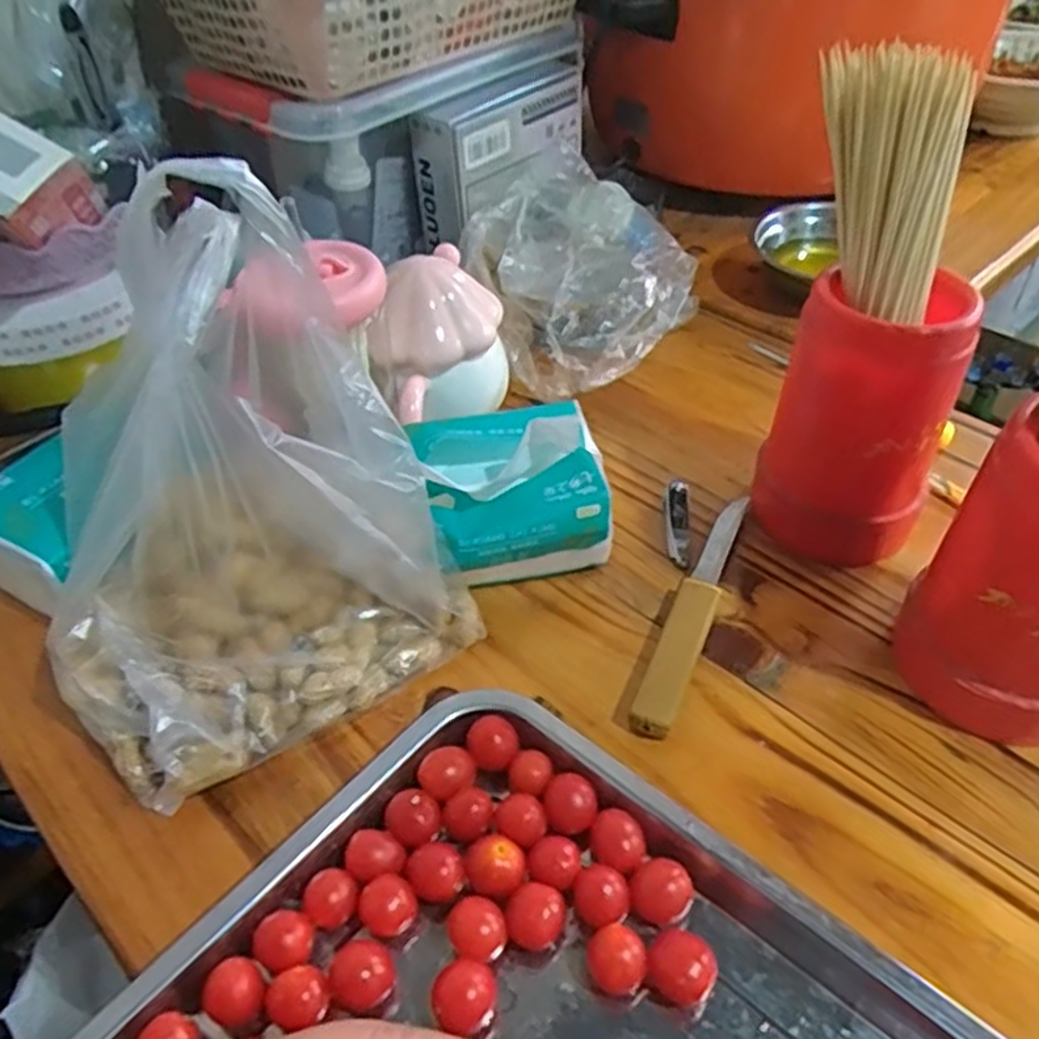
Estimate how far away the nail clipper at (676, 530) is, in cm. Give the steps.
Edges: (676, 479), (679, 569)
Real size across the line of sight ≈ 5.5 cm
Apparent size = sqrt((679 - 676)^2 + (569 - 479)^2) = 90 px
Focal length ≈ 810 px
Distance = focal length * real size / apparent size = 810 * 5.5 / 90 = 49.5 cm
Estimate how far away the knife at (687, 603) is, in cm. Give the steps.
Edges: (739, 498), (644, 736)
Real size across the line of sight ≈ 14.2 cm
Apparent size = sqrt((739 - 644)^2 + (736 - 498)^2) = 256 px
Distance = focal length * real size / apparent size = 810 * 14.2 / 256 = 44.9 cm
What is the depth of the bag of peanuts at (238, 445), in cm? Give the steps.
Edges: (137, 178), (405, 683)
Real size across the line of sight ≈ 25.7 cm
Apparent size = sqrt((405 - 137)^2 + (683 - 178)^2) = 572 px
Distance = focal length * real size / apparent size = 810 * 25.7 / 572 = 36.4 cm
